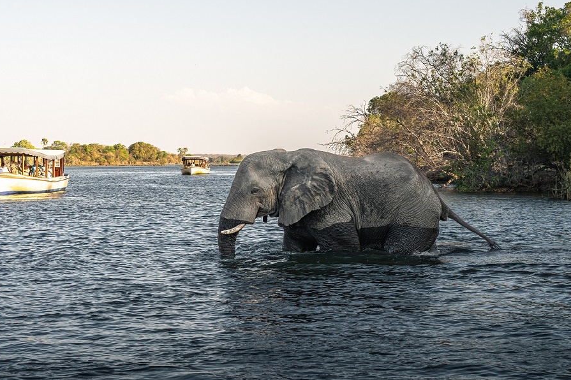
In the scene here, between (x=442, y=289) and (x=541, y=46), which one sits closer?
(x=442, y=289)

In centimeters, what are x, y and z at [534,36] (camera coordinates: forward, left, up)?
(6757, -2433, 1500)

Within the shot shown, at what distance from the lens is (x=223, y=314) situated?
982 centimetres

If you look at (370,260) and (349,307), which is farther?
(370,260)

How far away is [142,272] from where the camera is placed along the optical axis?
14060 millimetres

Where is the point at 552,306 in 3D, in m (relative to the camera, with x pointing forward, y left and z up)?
(10.09, -3.88, -1.69)

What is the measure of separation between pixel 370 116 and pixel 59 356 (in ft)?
130

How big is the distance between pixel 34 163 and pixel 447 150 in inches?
1214

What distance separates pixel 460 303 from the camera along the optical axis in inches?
407

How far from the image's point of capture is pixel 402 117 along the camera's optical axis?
45.9m

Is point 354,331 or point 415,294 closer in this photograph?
point 354,331

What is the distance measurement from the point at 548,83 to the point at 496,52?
4.57m

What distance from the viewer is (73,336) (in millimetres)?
8794

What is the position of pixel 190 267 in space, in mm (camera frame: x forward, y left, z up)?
(14425, 1965, -1603)

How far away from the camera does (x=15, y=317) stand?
392 inches

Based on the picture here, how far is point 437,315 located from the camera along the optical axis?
9567 millimetres

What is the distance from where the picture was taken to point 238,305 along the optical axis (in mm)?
10367

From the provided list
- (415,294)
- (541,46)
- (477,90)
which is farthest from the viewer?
(541,46)

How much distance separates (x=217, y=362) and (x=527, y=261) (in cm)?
882

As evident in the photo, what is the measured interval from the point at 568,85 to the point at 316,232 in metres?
34.4

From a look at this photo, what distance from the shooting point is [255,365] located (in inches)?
295

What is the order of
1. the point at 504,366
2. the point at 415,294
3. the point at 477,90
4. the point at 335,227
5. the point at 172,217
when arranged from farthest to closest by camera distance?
the point at 477,90
the point at 172,217
the point at 335,227
the point at 415,294
the point at 504,366

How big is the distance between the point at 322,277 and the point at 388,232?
2081 mm
